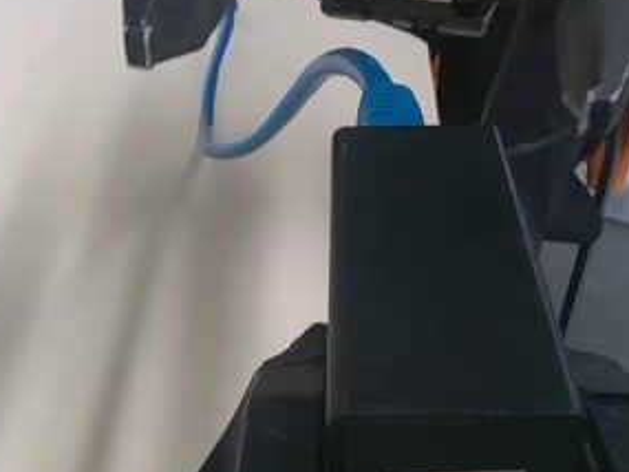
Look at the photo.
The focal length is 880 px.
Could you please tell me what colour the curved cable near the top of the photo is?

Blue

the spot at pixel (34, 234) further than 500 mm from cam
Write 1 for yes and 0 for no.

0

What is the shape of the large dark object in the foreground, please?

A rectangular box

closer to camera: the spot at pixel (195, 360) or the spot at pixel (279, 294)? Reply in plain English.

Of the spot at pixel (195, 360) and the spot at pixel (279, 294), the camera is closer to the spot at pixel (195, 360).

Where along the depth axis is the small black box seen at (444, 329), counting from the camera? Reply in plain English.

Looking through the camera, the small black box seen at (444, 329) is about 74 mm away.

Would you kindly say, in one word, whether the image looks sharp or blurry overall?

Blurry

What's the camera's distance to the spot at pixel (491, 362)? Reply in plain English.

The photo places the spot at pixel (491, 362) at a depth of 70 mm.

